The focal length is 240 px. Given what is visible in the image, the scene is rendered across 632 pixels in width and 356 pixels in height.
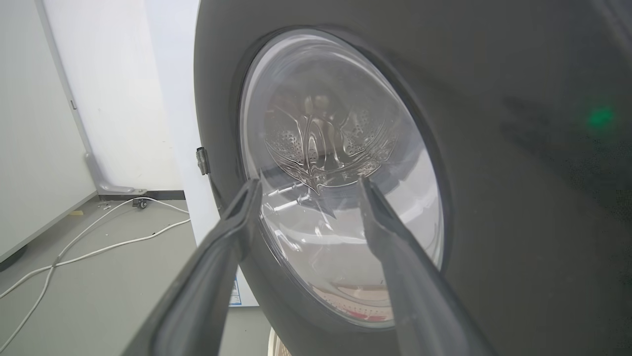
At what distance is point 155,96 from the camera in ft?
3.047

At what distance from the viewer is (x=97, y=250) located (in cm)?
84.7

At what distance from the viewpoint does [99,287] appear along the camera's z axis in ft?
2.298

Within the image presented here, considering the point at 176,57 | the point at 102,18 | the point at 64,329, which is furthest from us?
the point at 102,18

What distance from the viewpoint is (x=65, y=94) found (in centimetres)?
91.2

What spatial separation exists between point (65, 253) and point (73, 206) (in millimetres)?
228

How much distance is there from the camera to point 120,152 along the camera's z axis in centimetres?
103.3

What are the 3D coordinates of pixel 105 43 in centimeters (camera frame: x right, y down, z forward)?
(-76.3, -47.1, 84.7)

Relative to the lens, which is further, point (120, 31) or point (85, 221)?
point (85, 221)

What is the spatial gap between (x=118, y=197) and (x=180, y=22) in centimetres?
109.3

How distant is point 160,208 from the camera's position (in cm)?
108.3

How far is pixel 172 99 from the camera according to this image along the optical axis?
0.399 meters

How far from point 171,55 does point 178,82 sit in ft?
0.134

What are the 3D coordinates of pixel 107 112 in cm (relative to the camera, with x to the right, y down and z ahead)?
(-84.3, -24.2, 95.9)

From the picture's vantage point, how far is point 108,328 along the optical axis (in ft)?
1.934

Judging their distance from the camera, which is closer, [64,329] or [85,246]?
[64,329]

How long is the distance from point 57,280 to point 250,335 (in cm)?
67.2

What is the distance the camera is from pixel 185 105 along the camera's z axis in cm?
40.2

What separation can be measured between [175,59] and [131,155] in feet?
2.924

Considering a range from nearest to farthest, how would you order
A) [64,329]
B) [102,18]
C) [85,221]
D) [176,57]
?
1. [176,57]
2. [64,329]
3. [102,18]
4. [85,221]

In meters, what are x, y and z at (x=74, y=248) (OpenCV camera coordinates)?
(-0.882, 0.282, 0.852)

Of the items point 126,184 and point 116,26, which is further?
point 126,184

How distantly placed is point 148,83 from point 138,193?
1.637ft
